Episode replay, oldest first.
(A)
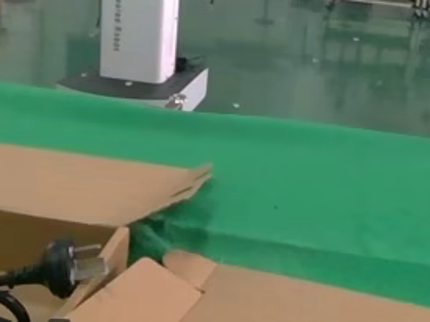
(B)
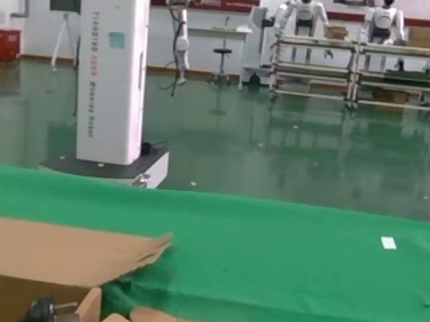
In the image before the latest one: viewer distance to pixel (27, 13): 16.1 ft
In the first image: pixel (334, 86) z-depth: 12.2 ft
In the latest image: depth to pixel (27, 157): 11.7 ft
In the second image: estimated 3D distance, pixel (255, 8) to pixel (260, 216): 19.5 ft
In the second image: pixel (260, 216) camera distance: 2.5 ft
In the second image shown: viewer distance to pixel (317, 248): 2.2 ft
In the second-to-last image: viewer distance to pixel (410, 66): 13.8 ft
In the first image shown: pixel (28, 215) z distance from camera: 1.5 ft
